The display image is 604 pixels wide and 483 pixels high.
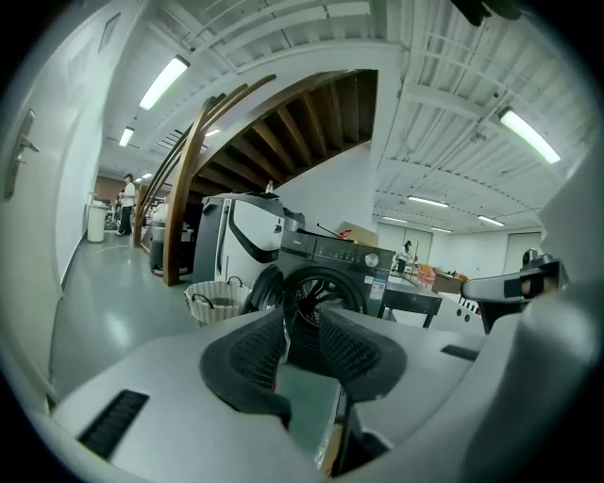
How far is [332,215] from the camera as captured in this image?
88.98 inches

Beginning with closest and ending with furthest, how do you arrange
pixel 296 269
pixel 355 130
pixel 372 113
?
pixel 296 269 → pixel 372 113 → pixel 355 130

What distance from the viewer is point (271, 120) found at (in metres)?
1.263

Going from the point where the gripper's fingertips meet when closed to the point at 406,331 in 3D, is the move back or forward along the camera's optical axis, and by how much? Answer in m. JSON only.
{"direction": "back", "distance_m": 0.050}

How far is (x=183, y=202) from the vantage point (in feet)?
4.425

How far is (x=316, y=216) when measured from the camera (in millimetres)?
2312

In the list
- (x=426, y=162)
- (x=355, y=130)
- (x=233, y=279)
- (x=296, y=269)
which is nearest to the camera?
(x=296, y=269)

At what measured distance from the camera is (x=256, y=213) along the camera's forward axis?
104.5cm

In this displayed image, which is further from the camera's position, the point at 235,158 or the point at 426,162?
the point at 426,162

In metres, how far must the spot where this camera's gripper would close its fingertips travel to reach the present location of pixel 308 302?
1.241

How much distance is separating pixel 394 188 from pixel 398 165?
5.132 feet

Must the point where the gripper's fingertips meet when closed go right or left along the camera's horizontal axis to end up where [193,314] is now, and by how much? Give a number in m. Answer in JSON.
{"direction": "left", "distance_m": 0.671}

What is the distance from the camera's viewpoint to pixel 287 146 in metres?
1.788

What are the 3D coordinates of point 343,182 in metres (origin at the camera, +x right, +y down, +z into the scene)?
(0.690, -0.948, 2.224)

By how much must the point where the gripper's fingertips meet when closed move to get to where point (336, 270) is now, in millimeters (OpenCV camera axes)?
(170, 107, 617)

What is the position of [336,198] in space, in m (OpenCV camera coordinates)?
(0.556, -0.671, 2.245)

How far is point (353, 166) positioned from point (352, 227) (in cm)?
106.5

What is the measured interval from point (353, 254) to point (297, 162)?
6.851 feet

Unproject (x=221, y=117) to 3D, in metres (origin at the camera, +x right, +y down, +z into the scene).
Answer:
(-0.995, -1.507, 1.292)

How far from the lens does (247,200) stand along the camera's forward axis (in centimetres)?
105.3

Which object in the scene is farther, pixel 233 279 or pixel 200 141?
pixel 200 141

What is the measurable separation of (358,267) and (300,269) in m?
0.313

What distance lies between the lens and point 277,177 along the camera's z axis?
2.270 m

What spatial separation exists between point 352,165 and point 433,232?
5.408 meters

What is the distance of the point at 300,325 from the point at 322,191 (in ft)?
6.628

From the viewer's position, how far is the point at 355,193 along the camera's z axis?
2195mm
